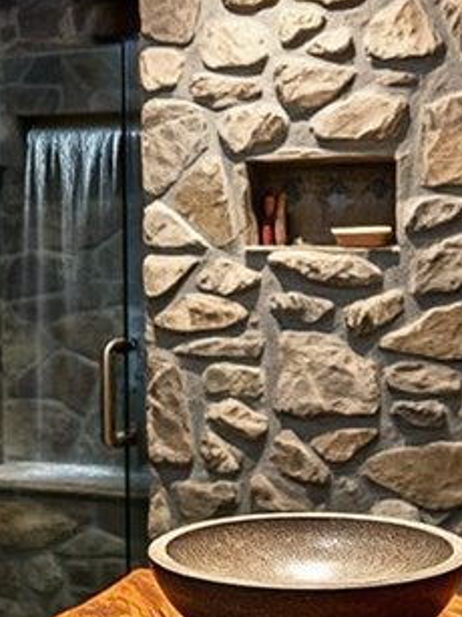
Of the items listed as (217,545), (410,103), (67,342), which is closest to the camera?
(217,545)

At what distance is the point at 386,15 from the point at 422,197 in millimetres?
520

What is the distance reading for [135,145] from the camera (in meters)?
3.40

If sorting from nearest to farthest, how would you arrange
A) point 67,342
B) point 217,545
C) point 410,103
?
point 217,545 < point 410,103 < point 67,342

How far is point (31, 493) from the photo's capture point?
3.72 m

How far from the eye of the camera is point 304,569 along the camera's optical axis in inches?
69.0

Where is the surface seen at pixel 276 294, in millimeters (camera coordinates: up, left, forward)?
(40, -130, 3249)

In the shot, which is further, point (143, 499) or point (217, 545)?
point (143, 499)

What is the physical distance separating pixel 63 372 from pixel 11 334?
253mm

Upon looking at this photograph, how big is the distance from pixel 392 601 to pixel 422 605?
0.20 feet

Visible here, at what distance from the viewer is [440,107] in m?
3.12

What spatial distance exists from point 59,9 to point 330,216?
1625 millimetres

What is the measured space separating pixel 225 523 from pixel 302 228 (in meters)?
1.71

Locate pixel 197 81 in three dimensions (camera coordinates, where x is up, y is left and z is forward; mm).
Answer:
(665, 98, 3304)

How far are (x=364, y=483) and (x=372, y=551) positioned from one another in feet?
4.71

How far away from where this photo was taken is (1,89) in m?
4.07

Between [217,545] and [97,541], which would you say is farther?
[97,541]

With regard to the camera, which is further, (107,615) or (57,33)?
(57,33)

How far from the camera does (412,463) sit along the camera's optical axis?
3154mm

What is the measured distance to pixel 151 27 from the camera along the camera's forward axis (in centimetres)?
334

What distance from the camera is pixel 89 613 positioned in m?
1.82

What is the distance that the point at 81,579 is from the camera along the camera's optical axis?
364 centimetres

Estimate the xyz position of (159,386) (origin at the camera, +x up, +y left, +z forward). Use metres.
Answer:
(-0.24, 0.21, 3.35)
